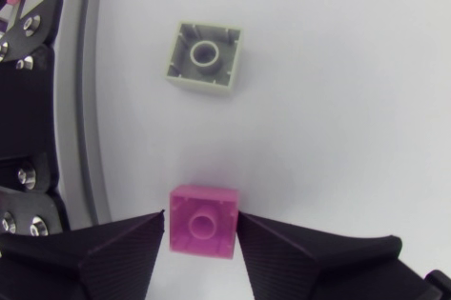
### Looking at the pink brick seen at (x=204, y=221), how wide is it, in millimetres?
about 37 mm

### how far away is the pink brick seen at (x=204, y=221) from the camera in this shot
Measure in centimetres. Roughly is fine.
about 11 cm

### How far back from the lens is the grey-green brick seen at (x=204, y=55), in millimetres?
about 97 mm

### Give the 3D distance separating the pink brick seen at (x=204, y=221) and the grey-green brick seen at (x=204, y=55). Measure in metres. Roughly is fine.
about 0.09 m

